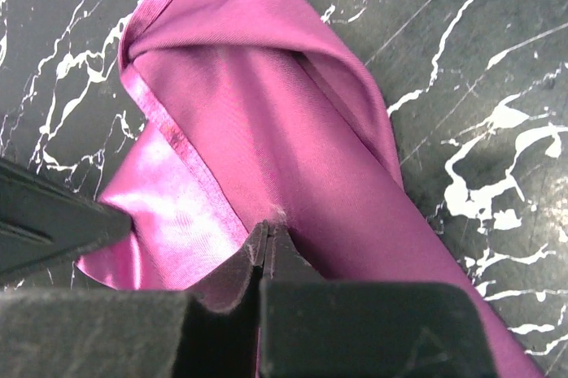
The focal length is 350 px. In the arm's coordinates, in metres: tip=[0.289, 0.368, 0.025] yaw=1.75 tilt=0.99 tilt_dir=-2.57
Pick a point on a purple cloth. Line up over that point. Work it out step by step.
Purple cloth: pixel (265, 142)
Where the gripper would land: (280, 228)
Error right in the image: about -0.001 m
Error up in the image: about 0.037 m
Image right, in the arm's axes = (cos(yaw), sin(yaw)) = (cos(1.75), sin(1.75)) = (-0.178, 0.984)
Image up, in the arm's axes = (-sin(yaw), cos(yaw)) = (-0.984, -0.178)
Move = error right * image right + error up * image up = -0.001 * (-0.178, 0.984) + 0.037 * (-0.984, -0.178) = (-0.036, -0.008) m
Target = tip + move = (0.289, 0.368) + (-0.036, -0.008) = (0.253, 0.360) m
Distance to move = sqrt((-0.036)^2 + (-0.008)^2) = 0.037 m
Already lined up (within 0.02 m)? 0.037 >= 0.02, so no
